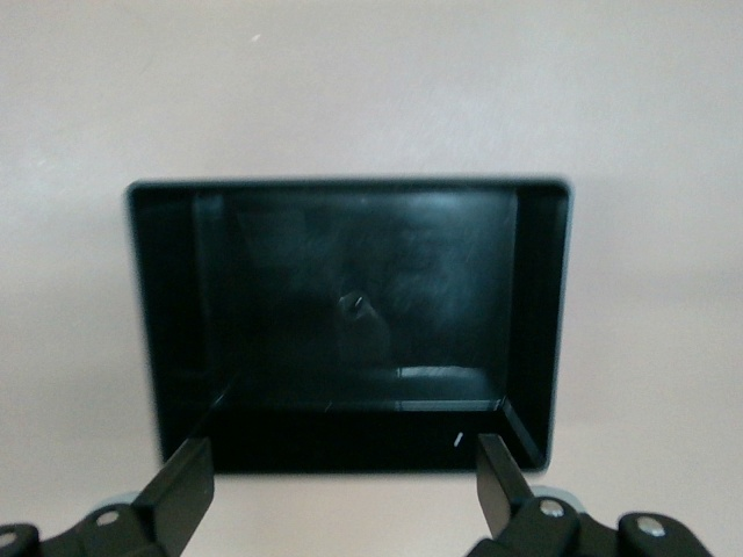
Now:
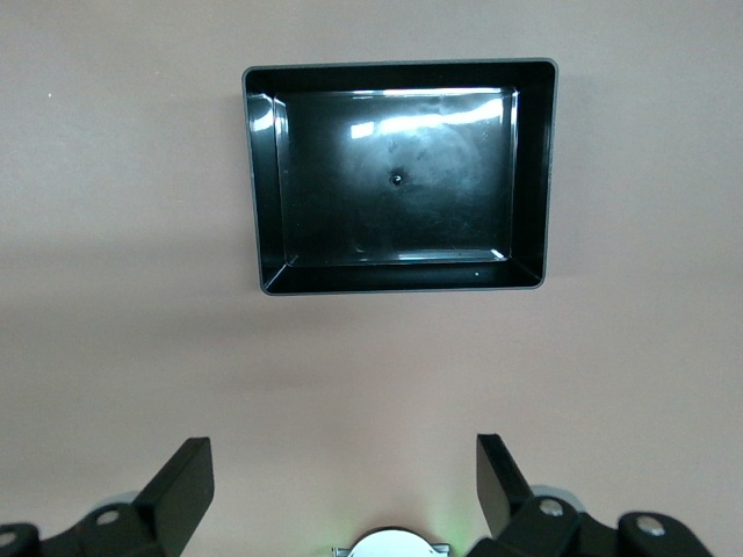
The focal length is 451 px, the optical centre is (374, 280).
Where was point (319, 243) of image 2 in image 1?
[257, 380]
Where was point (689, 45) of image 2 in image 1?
[738, 142]
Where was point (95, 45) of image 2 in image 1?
out of view
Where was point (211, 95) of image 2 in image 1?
[113, 196]
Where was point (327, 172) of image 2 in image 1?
[266, 294]
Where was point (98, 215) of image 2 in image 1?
out of view
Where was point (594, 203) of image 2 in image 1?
[614, 335]
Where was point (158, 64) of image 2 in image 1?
[41, 155]
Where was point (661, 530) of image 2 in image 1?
on the gripper
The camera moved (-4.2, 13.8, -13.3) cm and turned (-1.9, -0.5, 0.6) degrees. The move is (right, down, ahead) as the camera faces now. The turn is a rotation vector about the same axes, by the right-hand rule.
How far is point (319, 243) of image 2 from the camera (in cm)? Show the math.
Same point in image 1: (257, 380)
Lens distortion: small
Without the rotation = (257, 380) rotated by (1.9, 0.5, -0.6) degrees = (263, 365)
Shift in y = 365 - 243 = 122 px
Pixels from centre = 365 - 280 = 85 px
Depth = (focal length * move down - pixels from centre * move ahead) / shift = (451 * 13.8 - 85 * (-13.3)) / 122 = (6223.8 - (-1130.5)) / 122 = 7354.3 / 122 = 60.3 cm
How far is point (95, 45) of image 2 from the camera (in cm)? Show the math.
Same point in image 1: out of view, so can't triangulate
Depth by eye: about 53.5 cm
